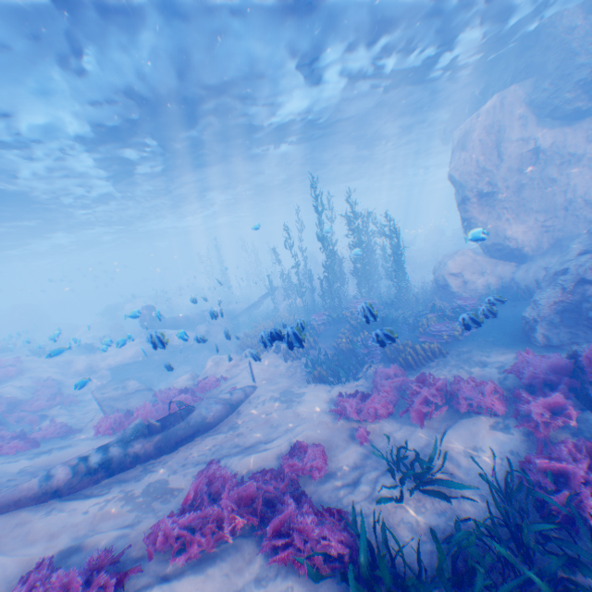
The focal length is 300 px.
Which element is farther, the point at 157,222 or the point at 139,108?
the point at 157,222

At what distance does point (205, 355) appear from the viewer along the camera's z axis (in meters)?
23.1

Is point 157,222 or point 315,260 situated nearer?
point 157,222

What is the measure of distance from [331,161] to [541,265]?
20.6 m

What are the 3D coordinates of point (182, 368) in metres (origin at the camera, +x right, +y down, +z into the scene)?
(-8.59, 5.50, 22.44)

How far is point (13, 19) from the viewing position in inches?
319

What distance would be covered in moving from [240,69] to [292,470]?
47.6ft

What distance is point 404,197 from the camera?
71312mm

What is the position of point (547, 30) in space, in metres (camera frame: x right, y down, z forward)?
(10.96, -11.60, 12.91)

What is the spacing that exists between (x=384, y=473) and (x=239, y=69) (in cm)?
1492

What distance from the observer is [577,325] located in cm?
846

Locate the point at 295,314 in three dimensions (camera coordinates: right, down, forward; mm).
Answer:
(-31, 1213, 19906)

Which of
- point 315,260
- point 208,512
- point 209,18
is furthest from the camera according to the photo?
point 315,260

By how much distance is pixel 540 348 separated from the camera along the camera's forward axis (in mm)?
8508

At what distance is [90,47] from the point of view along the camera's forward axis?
9523mm

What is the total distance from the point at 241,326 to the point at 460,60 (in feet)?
66.3

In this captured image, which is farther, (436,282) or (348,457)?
(436,282)

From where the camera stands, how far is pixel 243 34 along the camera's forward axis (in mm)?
10328

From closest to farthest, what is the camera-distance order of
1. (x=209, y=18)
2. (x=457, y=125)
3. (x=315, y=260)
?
(x=209, y=18) < (x=457, y=125) < (x=315, y=260)

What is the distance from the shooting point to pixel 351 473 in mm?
6664

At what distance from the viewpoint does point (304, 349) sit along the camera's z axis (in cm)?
1417

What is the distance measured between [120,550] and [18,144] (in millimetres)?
18012

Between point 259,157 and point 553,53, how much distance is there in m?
17.3
